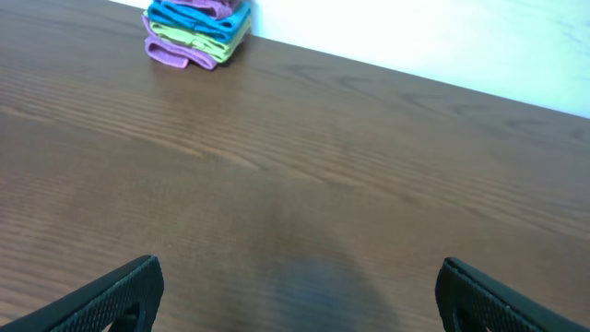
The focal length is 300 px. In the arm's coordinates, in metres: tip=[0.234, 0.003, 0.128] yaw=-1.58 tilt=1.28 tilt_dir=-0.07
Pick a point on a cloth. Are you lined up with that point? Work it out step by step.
Cloth: at (171, 14)
Going straight down, the gripper lands: below the image
Gap right in the image ≈ -0.164 m
Gap up in the image ≈ 0.389 m
Image right, in the arm's axes = (cos(yaw), sin(yaw)) = (cos(-1.58), sin(-1.58)) = (-0.009, -1.000)
Image up, in the arm's axes = (-sin(yaw), cos(yaw)) = (1.000, -0.009)
Move = gap right × image right + gap up × image up = -0.164 × (-0.009, -1.000) + 0.389 × (1.000, -0.009) = (0.390, 0.160) m
New position = tip + move = (0.234, 0.003) + (0.390, 0.160) = (0.624, 0.163) m
Distance to move = √(0.390² + 0.160²) = 0.422 m
Lined up (within 0.02 m)? 0.422 ≥ 0.02, so no
